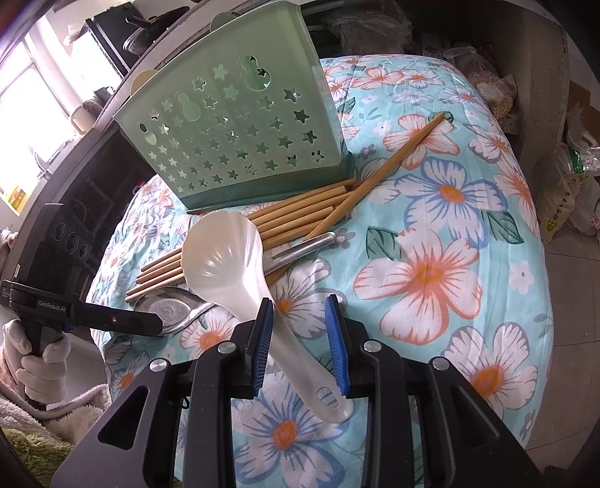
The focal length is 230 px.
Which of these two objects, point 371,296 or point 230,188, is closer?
point 371,296

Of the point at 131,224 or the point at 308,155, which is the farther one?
the point at 131,224

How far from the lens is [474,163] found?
0.123 m

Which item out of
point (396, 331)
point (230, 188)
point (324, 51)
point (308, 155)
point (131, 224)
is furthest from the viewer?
point (324, 51)

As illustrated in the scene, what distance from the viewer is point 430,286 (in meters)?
0.107

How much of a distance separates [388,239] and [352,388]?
9.3 cm

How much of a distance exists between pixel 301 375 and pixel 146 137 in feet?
0.740

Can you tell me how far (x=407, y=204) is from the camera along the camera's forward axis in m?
0.136

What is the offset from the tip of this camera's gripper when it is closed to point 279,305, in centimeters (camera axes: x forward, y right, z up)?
(0.9, -1.2, 0.1)

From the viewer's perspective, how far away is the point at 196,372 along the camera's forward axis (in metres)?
0.063

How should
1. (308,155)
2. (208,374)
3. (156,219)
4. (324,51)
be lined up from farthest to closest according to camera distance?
(324,51), (156,219), (308,155), (208,374)

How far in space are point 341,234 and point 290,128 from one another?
7.9 cm

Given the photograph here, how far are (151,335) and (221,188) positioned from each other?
0.144 m

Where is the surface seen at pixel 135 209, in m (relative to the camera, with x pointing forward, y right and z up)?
(0.309, -0.268, 0.064)

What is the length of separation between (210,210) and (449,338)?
0.748ft

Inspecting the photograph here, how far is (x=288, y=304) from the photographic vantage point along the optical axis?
13.6 centimetres

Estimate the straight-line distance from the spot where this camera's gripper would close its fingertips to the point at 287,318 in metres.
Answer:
0.009

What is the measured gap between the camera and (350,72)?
0.259m

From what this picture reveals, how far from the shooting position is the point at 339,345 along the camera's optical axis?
82mm

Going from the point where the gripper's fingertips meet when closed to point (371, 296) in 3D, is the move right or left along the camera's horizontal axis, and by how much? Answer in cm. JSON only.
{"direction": "right", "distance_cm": 3.9}

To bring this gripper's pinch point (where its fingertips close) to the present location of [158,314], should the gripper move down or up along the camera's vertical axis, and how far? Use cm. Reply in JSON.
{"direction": "down", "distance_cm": 2.3}

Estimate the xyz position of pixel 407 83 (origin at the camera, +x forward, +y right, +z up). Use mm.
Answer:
(205, 135, 200)

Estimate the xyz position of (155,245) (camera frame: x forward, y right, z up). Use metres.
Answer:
(0.236, -0.168, 0.003)

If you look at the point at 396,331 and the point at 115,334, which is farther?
the point at 115,334

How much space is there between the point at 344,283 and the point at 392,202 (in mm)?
64

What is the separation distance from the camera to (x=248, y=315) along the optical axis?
0.139m

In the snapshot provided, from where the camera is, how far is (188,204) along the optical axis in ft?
0.759
